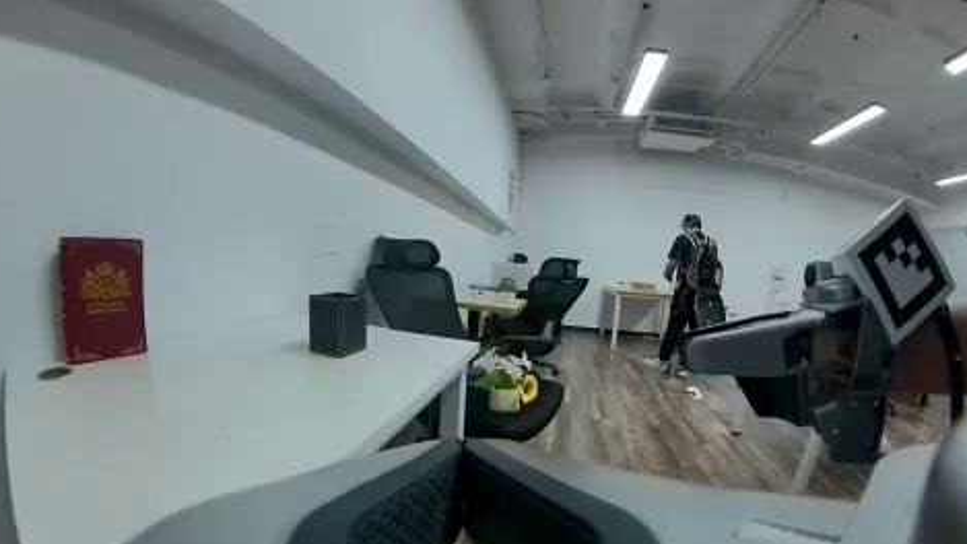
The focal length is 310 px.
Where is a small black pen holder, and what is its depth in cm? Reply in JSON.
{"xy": [335, 314], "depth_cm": 57.6}
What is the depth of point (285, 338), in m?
0.664
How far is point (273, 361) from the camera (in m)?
0.513
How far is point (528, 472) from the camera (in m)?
0.081
